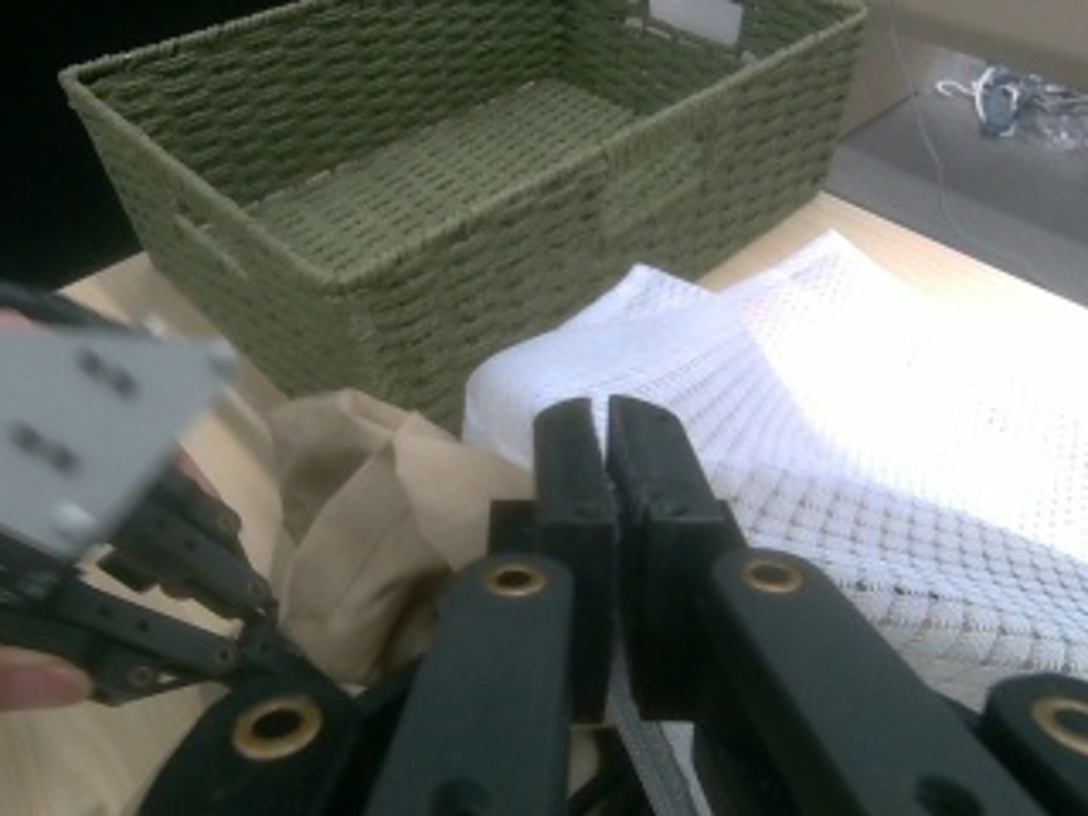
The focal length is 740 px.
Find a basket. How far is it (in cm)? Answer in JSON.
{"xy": [399, 168], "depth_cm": 52.2}
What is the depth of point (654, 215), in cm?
37.7
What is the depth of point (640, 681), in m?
0.082
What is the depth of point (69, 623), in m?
0.182
